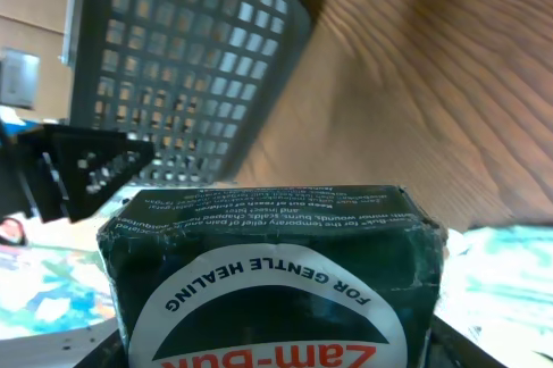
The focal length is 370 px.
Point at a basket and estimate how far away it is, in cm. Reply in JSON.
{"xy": [183, 64], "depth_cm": 45.2}
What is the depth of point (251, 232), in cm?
6.3
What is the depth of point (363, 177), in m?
0.36
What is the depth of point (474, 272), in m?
0.21
